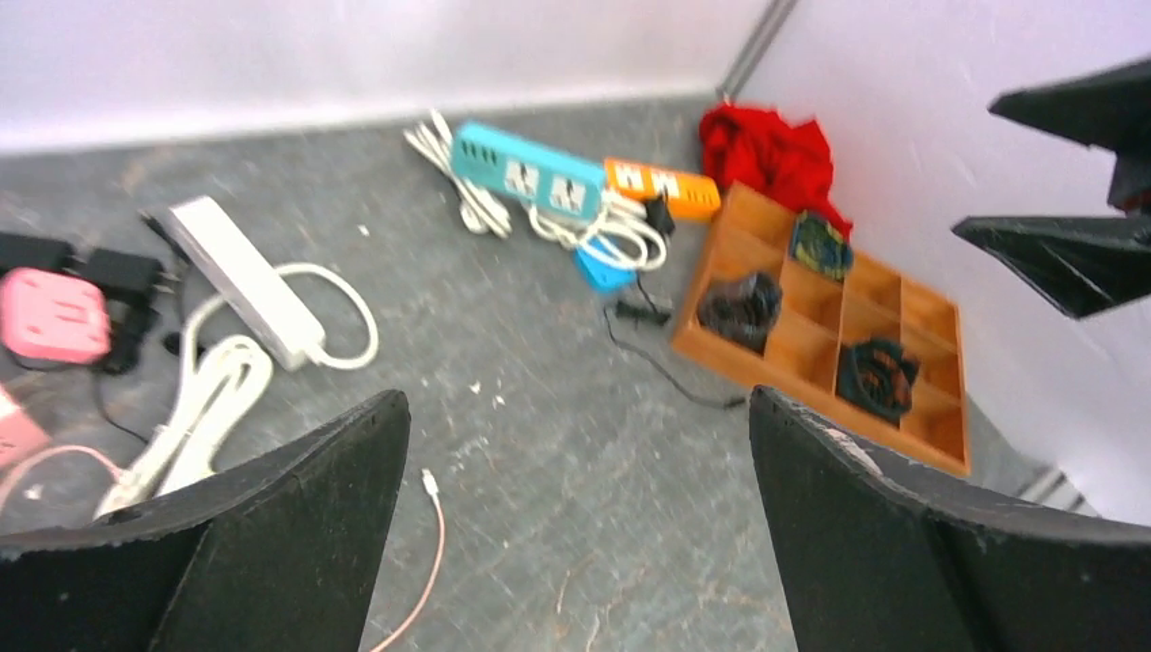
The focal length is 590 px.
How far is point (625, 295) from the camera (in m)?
0.658
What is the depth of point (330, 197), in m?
0.599
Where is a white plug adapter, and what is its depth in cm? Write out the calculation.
Position in the image: (197, 224)
Endpoints: (179, 203), (308, 352)
Apparent size = √((308 − 179)² + (352 − 203)²) = 197 px
Actual size ≈ 16.3 cm
Depth = focal length × actual size ÷ apparent size = 590 × 16.3 ÷ 197 = 48.8 cm
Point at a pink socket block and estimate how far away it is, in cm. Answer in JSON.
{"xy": [53, 313], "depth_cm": 41.4}
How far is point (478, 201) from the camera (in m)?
0.610
